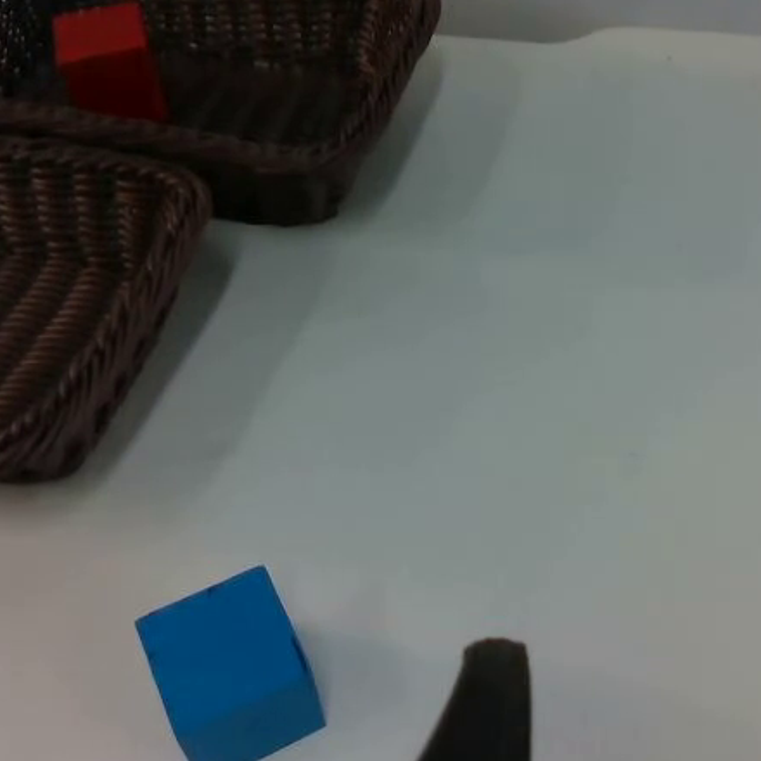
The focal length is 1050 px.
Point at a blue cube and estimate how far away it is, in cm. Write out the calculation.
Position in the image: (230, 673)
Opposite edges: (195, 594), (266, 755)
Size in the image = √((266 − 195)² + (755 − 594)²) = 176 px
Actual size ≈ 6.6 cm
Distance from the camera = focal length × actual size / size in the image = 1050 × 6.6 / 176 = 39.4 cm
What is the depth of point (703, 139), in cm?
64.2
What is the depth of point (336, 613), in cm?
43.7
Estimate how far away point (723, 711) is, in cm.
40.8
